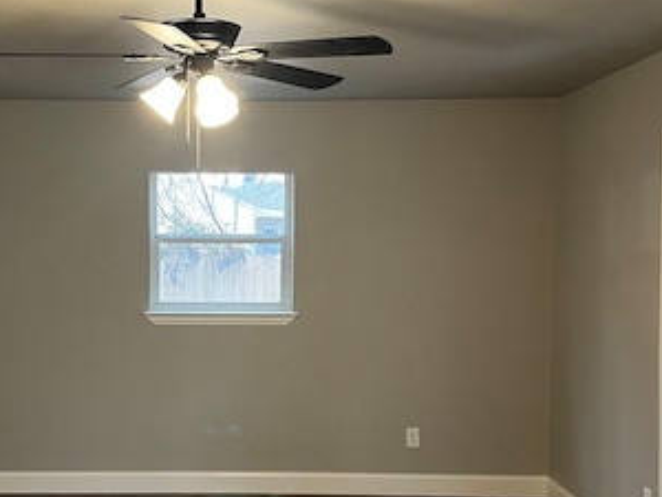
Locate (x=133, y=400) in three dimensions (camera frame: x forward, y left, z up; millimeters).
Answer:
(6123, 1226, -946)

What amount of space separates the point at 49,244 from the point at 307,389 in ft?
6.03

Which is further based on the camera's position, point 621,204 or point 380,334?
point 380,334

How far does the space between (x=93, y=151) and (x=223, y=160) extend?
804 millimetres

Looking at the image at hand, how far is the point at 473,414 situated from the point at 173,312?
196 centimetres

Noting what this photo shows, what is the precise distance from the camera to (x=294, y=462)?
6.22m

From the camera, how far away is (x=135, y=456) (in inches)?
241

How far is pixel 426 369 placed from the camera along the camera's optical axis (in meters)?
6.32

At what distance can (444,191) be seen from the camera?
634 cm

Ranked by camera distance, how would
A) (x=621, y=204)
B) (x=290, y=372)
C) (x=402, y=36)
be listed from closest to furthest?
(x=402, y=36)
(x=621, y=204)
(x=290, y=372)

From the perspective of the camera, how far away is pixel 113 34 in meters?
4.22

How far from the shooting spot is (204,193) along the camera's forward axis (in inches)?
247

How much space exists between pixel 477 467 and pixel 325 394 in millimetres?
1052

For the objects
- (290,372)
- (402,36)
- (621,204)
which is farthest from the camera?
(290,372)

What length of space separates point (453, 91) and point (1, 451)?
3.49m

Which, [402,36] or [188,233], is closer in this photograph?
[402,36]

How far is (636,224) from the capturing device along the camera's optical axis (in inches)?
199

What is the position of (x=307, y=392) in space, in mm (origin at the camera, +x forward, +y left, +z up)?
(6249, 148, -894)

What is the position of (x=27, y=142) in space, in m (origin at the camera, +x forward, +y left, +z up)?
(6.04, 1.86, 0.65)

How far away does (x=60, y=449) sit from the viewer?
19.9 ft

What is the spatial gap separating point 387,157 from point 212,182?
1.08m

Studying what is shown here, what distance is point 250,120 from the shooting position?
6.19 meters
